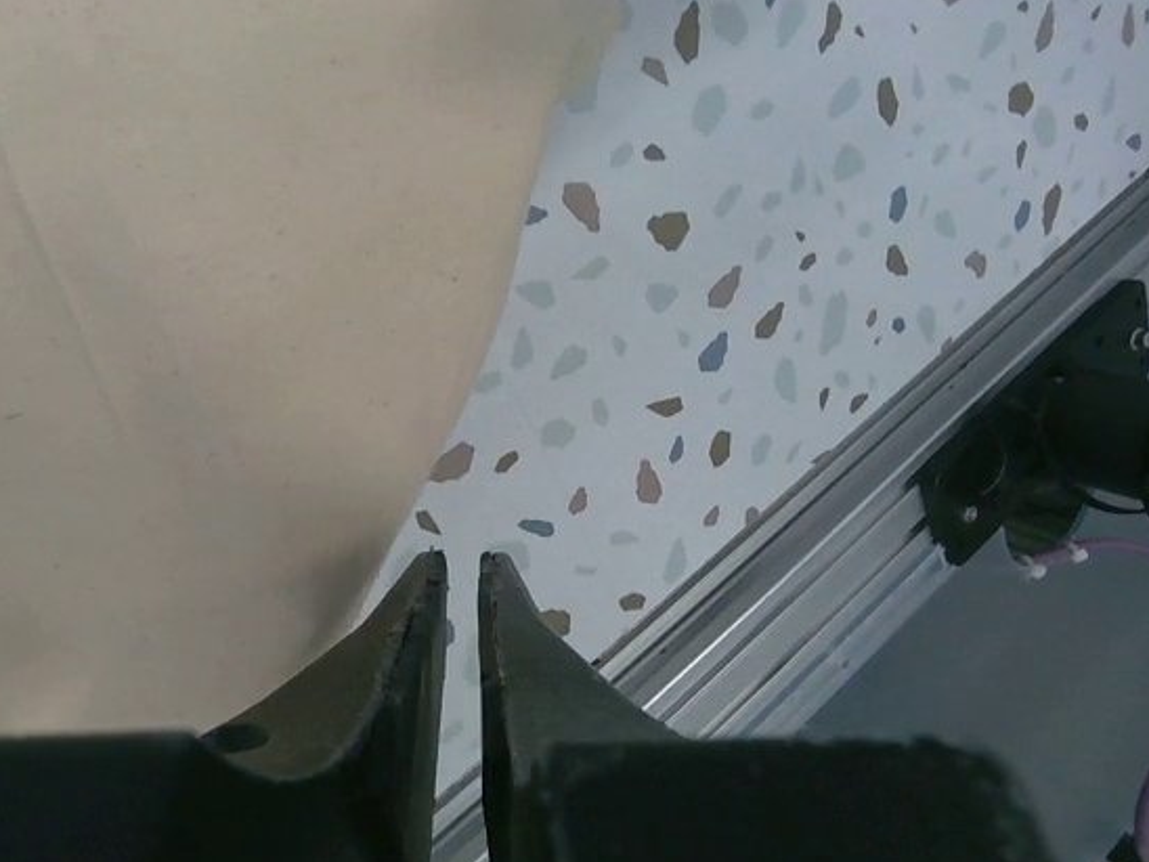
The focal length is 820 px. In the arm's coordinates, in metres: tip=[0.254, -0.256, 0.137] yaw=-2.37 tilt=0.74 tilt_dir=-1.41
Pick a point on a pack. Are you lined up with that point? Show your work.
Pack: at (141, 294)
Spot straight below the gripper: (292, 414)
Offset right in the image ≈ -0.042 m
Offset up in the image ≈ 0.041 m
Image right, in the arm's axes = (cos(yaw), sin(yaw)) = (cos(-2.37), sin(-2.37)) = (-0.717, -0.697)
Image up, in the arm's axes = (-sin(yaw), cos(yaw)) = (0.697, -0.717)
Move = offset right × image right + offset up × image up = -0.042 × (-0.717, -0.697) + 0.041 × (0.697, -0.717) = (0.059, 0.000) m
New position = tip + move = (0.254, -0.256) + (0.059, 0.000) = (0.313, -0.256) m
Distance to move = √(0.059² + 0.000²) = 0.059 m
Lined up (within 0.02 m)? 0.059 ≥ 0.02, so no
